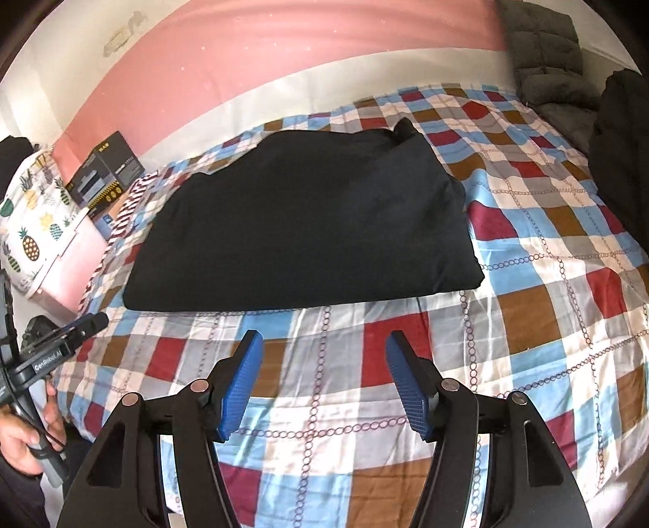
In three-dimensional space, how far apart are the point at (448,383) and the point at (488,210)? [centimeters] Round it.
That's roughly 32 centimeters.

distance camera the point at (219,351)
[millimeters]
The depth is 278 millimeters.

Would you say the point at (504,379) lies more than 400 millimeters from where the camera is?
No

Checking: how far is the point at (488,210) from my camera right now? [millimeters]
Around 300 millimeters.

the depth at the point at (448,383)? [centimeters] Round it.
The camera is 7 centimeters from the point at (448,383).

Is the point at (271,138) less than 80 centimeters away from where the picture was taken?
Yes

